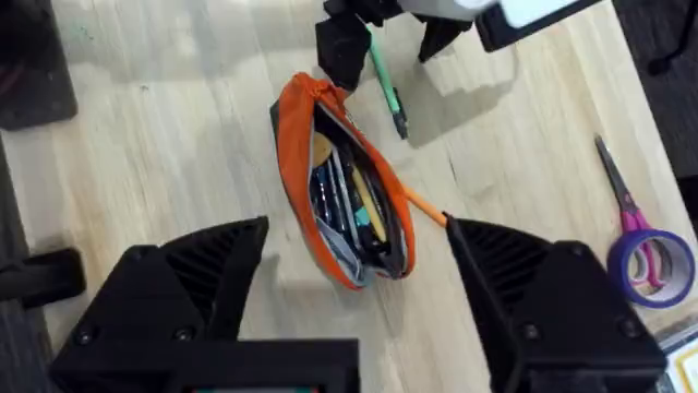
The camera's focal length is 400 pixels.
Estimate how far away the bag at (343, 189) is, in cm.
40.6
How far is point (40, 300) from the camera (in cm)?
37.0
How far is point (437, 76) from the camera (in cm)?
49.5
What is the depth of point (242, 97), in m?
0.443
